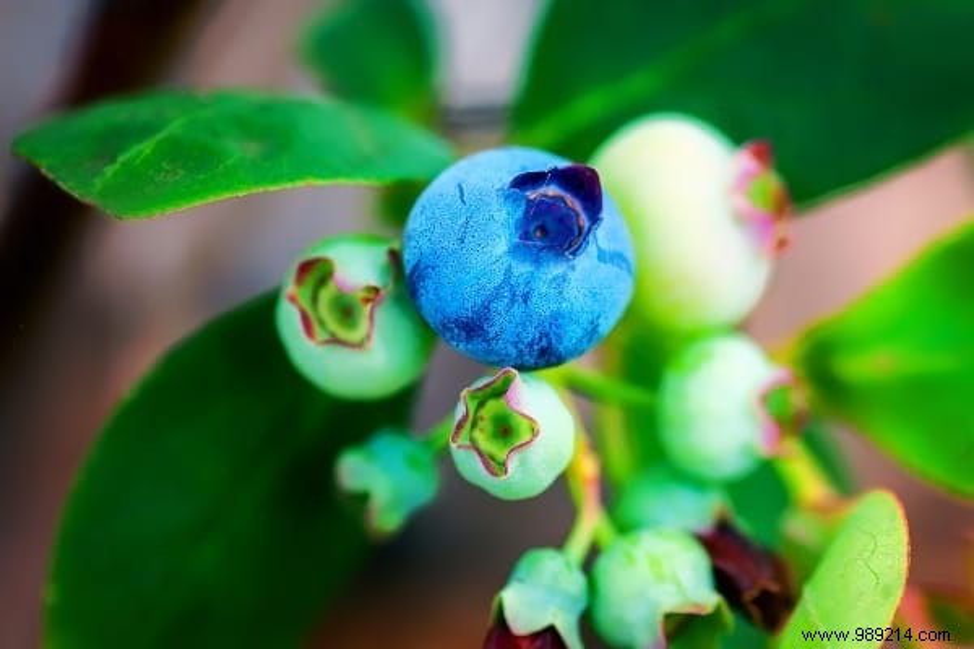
For the log: distance between the blueberry crown at pixel (x=559, y=206) and the spot at pixel (x=935, y=401)? (Unit: m) -> 0.055 m
Estimate the camera's range to the stem at pixel (x=586, y=500). (Unit: m) -> 0.136 m
please estimate depth for the blueberry crown at pixel (x=559, y=206)
(Unit: m) -> 0.112 m
Is the spot at pixel (x=117, y=203) nearer than 0.05 m to the camera or not? Yes or no? -> no
The unripe green berry at pixel (x=693, y=219) and the ripe blue blueberry: which one is nearer to the camera? -> the ripe blue blueberry
